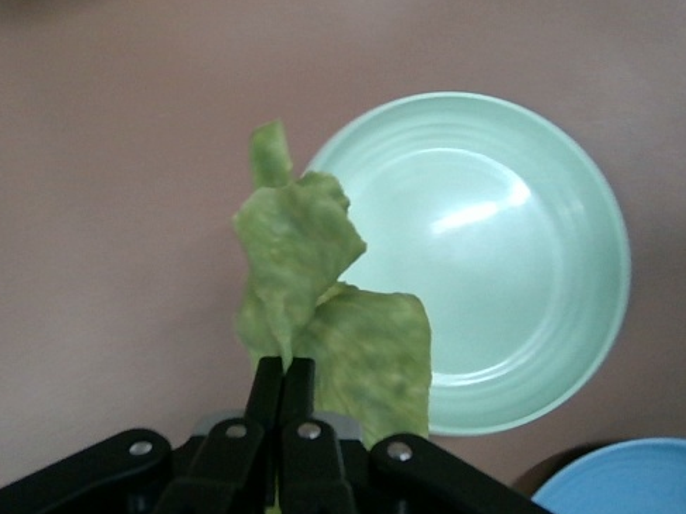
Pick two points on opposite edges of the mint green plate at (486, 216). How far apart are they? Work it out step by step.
Actual size ~ 19.4 cm
Edge pixels: (398, 100), (571, 394)
Size in pixels = sqrt((571 - 398)**2 + (394 - 100)**2) = 341 px
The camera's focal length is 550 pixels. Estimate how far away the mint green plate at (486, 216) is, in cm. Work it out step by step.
Distance from the camera = focal length * actual size / size in pixels = 550 * 19.4 / 341 = 31.3 cm
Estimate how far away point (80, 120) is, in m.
0.361
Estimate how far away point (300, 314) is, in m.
0.154
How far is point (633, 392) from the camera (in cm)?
32.2
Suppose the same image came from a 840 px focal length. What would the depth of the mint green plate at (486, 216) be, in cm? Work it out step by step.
Distance from the camera = focal length * actual size / size in pixels = 840 * 19.4 / 341 = 47.8 cm
